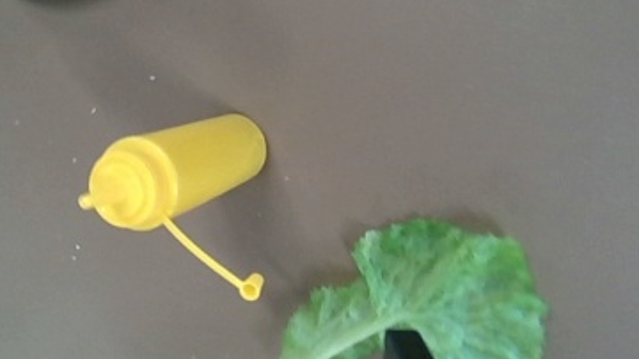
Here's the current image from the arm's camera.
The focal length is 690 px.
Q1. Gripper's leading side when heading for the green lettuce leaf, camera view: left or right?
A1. right

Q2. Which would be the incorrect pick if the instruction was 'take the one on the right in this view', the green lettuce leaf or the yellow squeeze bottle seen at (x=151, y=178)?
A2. the yellow squeeze bottle

